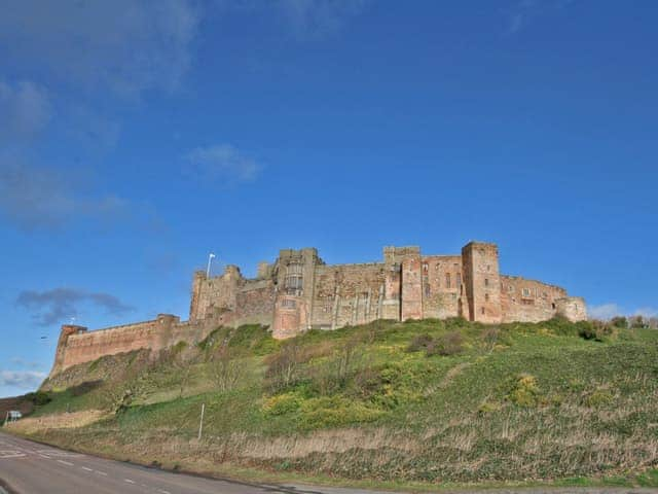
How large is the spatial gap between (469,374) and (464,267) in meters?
29.4

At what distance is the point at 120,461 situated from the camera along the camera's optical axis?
24.5 metres

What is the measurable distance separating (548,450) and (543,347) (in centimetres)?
2985

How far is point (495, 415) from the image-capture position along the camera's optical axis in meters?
21.2

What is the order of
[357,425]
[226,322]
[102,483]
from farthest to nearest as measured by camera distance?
[226,322], [357,425], [102,483]

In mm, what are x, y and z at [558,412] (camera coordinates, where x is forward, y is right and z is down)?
(20047, 8366, 6008)

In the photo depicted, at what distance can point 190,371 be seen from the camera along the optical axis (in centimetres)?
5406

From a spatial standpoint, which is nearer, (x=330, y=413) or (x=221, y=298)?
(x=330, y=413)

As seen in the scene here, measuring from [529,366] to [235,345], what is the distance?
39.2 meters

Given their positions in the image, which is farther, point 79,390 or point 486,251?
point 79,390

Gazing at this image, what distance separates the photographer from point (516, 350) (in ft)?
138

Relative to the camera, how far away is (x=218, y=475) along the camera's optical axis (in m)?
18.5

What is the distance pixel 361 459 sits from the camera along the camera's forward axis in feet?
59.9

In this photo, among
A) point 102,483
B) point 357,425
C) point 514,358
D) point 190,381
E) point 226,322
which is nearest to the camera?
point 102,483

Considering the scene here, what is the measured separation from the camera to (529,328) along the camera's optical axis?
52.4 meters

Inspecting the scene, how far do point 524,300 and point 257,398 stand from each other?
115ft

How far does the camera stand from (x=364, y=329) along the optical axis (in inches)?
2211

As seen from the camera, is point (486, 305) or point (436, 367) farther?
point (486, 305)

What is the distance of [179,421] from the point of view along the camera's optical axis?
111 feet

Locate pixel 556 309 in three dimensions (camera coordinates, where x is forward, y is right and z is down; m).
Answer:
(59.41, 24.57, 6.71)

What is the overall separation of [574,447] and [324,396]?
1649 centimetres

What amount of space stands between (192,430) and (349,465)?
15.1 m

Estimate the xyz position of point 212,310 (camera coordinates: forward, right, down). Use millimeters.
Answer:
(72250, -15312, 8297)
